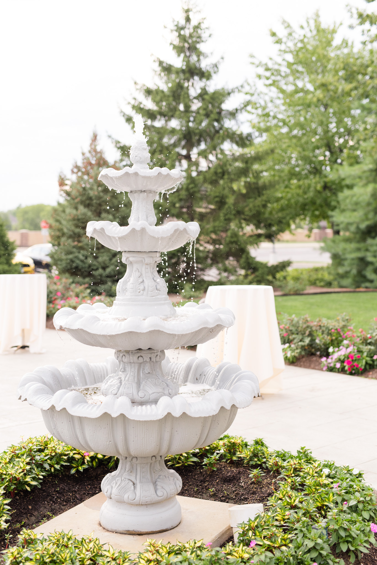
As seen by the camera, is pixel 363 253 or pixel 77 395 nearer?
pixel 77 395

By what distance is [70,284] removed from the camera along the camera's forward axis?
46.1 feet

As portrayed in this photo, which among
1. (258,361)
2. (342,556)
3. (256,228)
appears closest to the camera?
(342,556)

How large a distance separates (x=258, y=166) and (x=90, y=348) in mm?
14440

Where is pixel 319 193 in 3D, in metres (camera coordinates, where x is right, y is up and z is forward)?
(5.29, 3.60, 21.17)

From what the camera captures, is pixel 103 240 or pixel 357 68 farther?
pixel 357 68

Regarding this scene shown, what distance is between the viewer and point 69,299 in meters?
12.1

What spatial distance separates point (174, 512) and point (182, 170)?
13.5m

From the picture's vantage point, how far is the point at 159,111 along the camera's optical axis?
1591cm

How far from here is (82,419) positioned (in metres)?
2.81

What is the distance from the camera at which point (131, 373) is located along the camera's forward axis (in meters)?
3.23

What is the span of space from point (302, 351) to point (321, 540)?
577cm

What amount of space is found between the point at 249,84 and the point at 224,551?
69.5 ft

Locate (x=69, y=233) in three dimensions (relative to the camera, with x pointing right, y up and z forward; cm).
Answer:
(-338, 140, 1488)

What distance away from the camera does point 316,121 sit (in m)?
20.7

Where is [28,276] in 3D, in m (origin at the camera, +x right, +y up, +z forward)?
(-2.67, 0.11, 8.70)

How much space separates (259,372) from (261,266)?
34.4 ft

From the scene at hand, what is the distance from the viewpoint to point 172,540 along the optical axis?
303cm

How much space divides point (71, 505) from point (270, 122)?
21.1 metres

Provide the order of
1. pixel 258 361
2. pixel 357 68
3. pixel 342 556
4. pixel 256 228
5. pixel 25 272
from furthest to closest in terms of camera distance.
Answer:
pixel 25 272 > pixel 256 228 > pixel 357 68 > pixel 258 361 > pixel 342 556

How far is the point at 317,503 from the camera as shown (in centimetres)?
294

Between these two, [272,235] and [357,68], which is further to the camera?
[272,235]

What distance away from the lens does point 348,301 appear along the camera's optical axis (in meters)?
14.4
